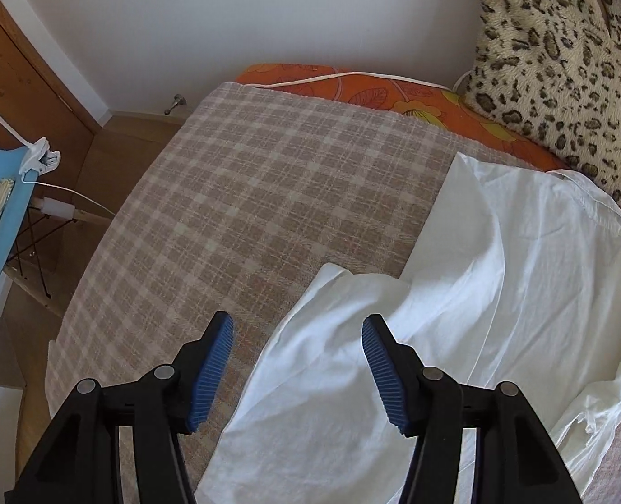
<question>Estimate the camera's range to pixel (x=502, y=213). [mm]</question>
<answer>Approximately 203mm.</answer>
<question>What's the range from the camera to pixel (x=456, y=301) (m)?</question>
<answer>Close to 0.162m.</answer>
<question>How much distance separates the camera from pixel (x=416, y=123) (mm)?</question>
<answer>263mm from the camera.</answer>
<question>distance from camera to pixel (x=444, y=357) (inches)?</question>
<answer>6.7in from the camera.</answer>
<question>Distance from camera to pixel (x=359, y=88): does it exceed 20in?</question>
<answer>no</answer>
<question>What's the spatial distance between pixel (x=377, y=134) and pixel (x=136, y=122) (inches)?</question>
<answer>My estimate is 46.6in.</answer>
